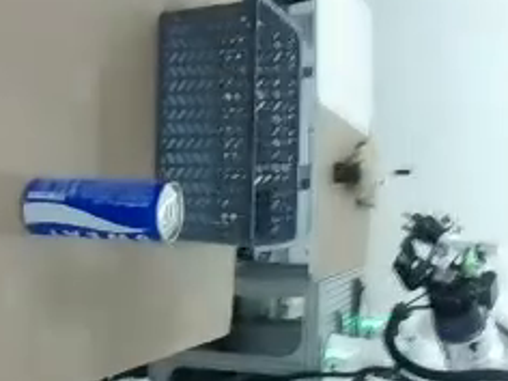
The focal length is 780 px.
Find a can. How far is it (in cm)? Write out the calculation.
Position in the image: (102, 209)
Edges: (22, 203), (181, 212)
Span in the image = sqrt((181 - 22)**2 + (212 - 203)**2) = 159 px
Real span ~ 13.9 cm
Distance from the camera = focal length * real span / span in the image = 780 * 13.9 / 159 = 68.2 cm
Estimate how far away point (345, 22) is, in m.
2.80
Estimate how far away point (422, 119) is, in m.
3.69
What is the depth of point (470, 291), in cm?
98.1
